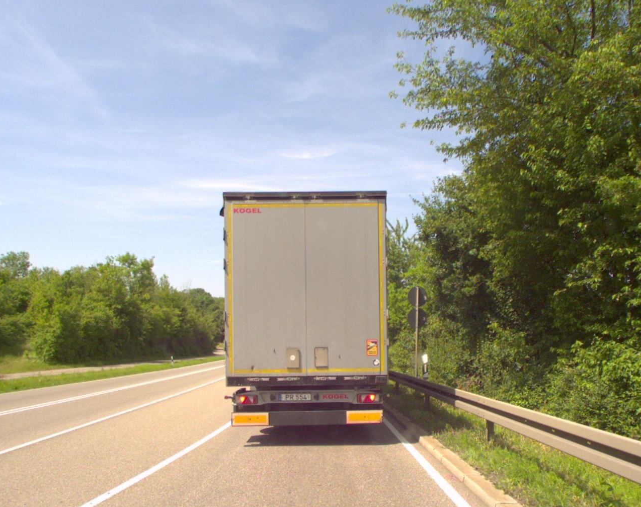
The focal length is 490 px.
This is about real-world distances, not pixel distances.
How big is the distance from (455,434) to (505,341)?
7.14 m

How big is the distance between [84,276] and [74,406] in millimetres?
70243

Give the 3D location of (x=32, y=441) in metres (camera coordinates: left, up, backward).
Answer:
(4.90, -3.12, -7.84)

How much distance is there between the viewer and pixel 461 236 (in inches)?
573

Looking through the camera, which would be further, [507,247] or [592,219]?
[507,247]

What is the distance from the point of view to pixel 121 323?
54354mm

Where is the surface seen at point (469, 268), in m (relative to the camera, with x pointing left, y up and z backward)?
(-4.25, -0.49, -14.17)

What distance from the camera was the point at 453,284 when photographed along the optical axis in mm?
14493

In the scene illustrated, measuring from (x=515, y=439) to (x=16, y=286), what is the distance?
74.6m

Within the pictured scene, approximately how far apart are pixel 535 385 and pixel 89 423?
9.87m

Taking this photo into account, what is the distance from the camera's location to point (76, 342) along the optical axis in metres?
43.4

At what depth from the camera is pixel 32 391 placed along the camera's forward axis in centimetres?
1854

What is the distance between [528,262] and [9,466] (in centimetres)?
1051

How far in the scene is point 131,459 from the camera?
6333 millimetres

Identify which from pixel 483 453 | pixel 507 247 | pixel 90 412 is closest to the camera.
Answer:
pixel 483 453

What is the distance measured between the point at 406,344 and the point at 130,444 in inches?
722

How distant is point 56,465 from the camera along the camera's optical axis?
617 centimetres

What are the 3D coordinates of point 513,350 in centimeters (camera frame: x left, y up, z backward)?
(-481, -240, -1195)

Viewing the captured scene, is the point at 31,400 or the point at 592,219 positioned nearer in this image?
the point at 592,219

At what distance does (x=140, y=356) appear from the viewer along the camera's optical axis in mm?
58958

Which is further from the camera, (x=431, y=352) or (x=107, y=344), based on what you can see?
(x=107, y=344)

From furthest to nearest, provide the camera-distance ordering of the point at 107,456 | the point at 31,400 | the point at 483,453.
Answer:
the point at 31,400, the point at 107,456, the point at 483,453

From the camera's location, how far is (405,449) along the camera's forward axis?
704 centimetres
